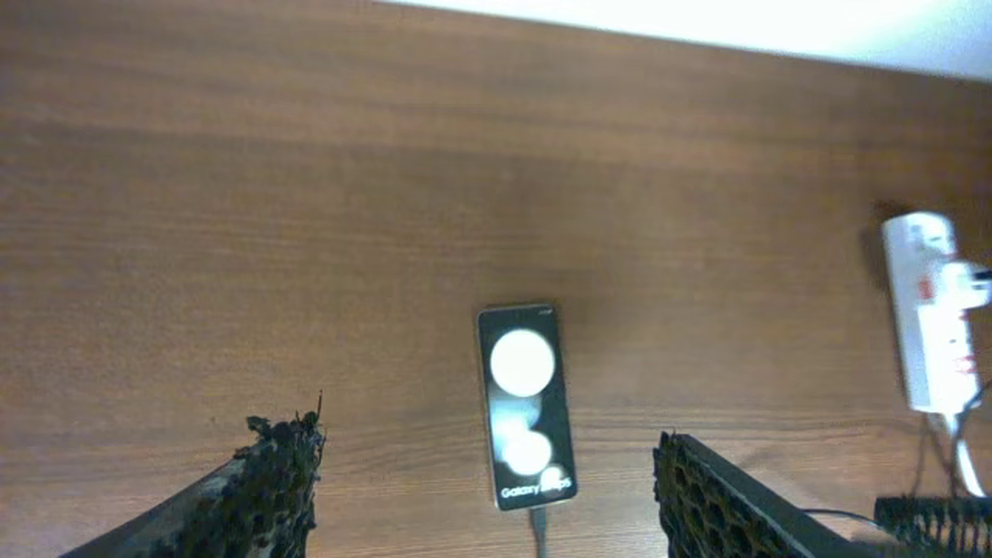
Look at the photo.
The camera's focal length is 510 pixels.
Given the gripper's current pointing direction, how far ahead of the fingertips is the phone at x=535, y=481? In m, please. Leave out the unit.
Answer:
0.231
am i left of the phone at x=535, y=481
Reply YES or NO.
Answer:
YES
